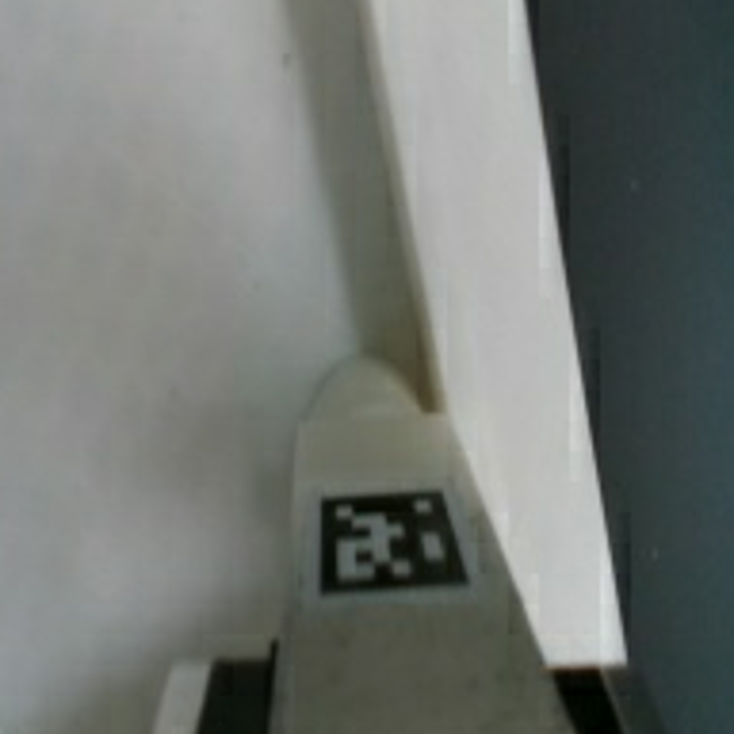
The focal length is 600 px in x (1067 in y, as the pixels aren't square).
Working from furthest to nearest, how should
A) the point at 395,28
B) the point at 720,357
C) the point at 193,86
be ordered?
the point at 720,357, the point at 193,86, the point at 395,28

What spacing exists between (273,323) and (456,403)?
0.156 ft

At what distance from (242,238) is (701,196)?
0.373 ft

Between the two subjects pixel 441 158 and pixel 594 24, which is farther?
pixel 594 24

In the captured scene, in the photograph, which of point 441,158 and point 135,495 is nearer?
point 441,158

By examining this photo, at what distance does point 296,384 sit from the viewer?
147 millimetres

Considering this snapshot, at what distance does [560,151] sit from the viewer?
148 mm

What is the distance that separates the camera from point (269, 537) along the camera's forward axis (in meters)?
0.15

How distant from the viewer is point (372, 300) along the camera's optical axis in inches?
5.75

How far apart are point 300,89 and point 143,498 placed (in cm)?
6.7

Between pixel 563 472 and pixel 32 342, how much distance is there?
121 millimetres

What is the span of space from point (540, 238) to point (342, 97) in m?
0.05

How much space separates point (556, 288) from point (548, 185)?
1.2 cm

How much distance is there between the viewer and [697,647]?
16.9cm

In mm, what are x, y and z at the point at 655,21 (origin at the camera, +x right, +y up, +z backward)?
(69, 47, -146)

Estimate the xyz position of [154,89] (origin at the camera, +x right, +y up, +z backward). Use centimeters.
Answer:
(-4.8, 3.5, -13.6)

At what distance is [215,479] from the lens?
148mm

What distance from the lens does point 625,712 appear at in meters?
0.08

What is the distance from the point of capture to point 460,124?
11.5 cm

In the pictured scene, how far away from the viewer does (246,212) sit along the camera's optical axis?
0.14 m

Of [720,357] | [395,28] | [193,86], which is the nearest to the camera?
[395,28]

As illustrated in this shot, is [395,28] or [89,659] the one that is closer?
[395,28]

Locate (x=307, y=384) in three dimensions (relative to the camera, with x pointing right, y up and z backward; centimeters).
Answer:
(-1.5, -0.2, -14.7)
